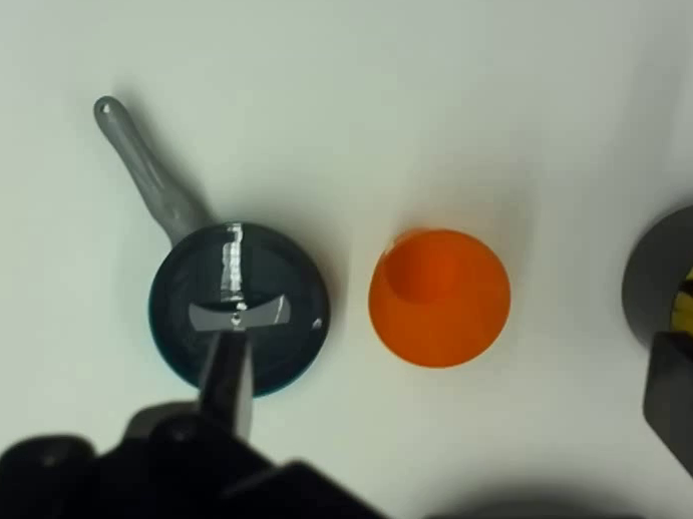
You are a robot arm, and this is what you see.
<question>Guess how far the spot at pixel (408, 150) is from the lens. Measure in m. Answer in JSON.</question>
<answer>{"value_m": 0.475}</answer>
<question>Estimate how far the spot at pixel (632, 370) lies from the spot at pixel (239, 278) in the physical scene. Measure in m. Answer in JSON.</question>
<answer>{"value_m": 0.276}</answer>
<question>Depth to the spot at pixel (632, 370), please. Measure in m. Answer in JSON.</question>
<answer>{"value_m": 0.516}</answer>
